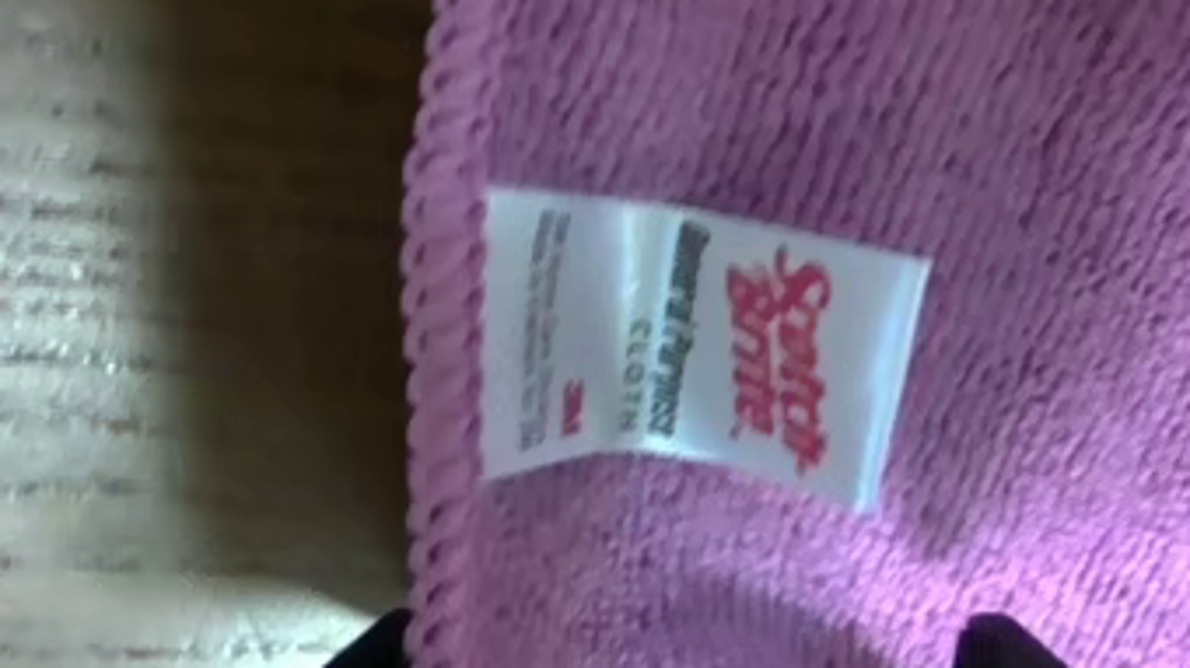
[request] How much is the width of the white tag?
[reply] Approximately 20 mm
